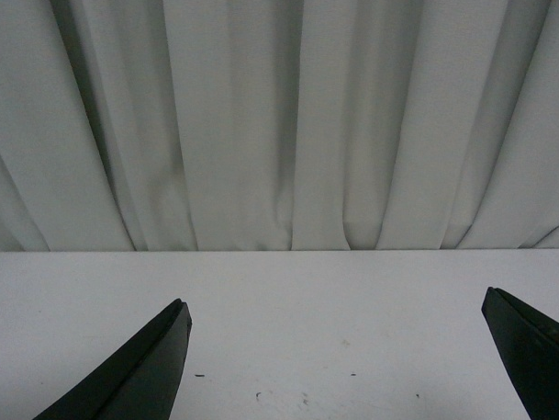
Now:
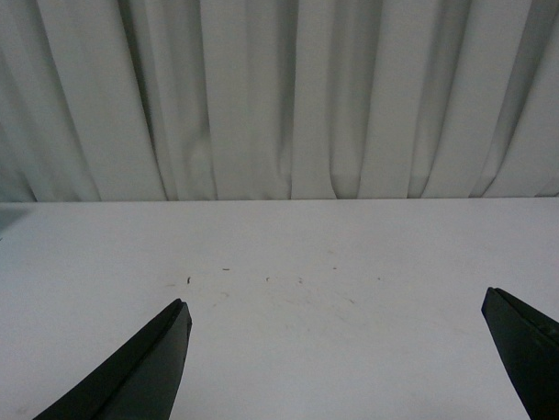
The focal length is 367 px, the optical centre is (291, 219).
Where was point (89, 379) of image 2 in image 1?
on the gripper
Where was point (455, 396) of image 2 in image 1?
[458, 398]
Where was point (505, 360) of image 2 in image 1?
on the gripper
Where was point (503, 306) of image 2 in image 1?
on the gripper
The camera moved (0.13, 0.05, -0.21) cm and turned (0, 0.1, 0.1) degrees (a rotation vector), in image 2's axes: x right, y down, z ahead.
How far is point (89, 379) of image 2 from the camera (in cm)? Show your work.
In image 1: it moves with the camera, so can't triangulate
Depth ≈ 7.0 cm
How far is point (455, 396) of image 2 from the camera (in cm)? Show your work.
In image 1: (458, 398)
Lens distortion: small
With the camera's turn undone = (458, 398) rotated by (0, -0.1, -0.1) degrees = (458, 398)
Disparity in x = 458 - 455 = 3 px, too small to triangulate
Depth ≈ 34.1 cm
